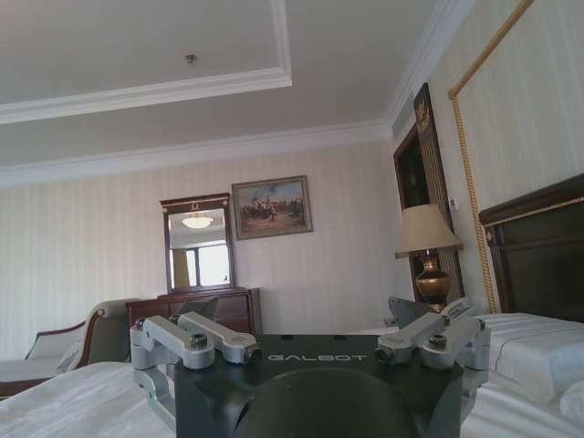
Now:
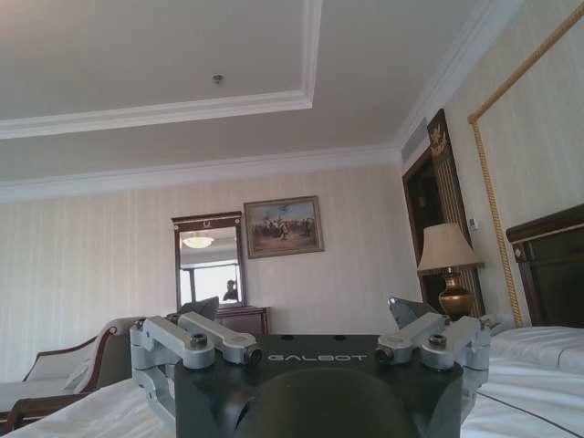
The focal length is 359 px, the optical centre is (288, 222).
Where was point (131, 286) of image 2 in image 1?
[123, 268]
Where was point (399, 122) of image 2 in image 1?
[387, 97]
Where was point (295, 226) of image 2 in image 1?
[283, 207]
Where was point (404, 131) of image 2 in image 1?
[394, 107]
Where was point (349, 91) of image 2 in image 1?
[329, 67]
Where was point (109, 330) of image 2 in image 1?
[96, 313]
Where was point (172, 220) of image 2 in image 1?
[161, 203]
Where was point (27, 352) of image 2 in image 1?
[28, 332]
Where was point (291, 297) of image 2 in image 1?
[280, 277]
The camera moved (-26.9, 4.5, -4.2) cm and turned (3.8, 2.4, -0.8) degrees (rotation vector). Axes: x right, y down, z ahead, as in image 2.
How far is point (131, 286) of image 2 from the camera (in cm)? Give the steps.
Match in image 1: (123, 268)
Lens distortion: small
With the camera's turn undone = (123, 268) rotated by (-3.8, -2.4, 0.8) degrees = (102, 291)
Shift in x = 102 − 131 = -29 px
Pixels from centre = 102 − 288 = -186 px
Depth = (focal length × move right − pixels from centre × move ahead) / shift = (359 × (-26.9) − (-186) × (-4.2)) / (-29) = (-9657.1 − 781.2) / (-29) = -10438.3 / (-29) = 359.9 cm
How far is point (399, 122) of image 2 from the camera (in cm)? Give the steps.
Match in image 1: (387, 97)
Lens distortion: small
With the camera's turn undone = (387, 97) rotated by (-3.8, -2.4, 0.8) degrees = (371, 126)
Shift in x = 371 − 399 = -28 px
Pixels from centre = 371 − 288 = 83 px
Depth = (focal length × move right − pixels from centre × move ahead) / shift = (359 × (-26.9) − 83 × (-4.2)) / (-28) = (-9657.1 − (-348.6)) / (-28) = -9308.5 / (-28) = 332.4 cm
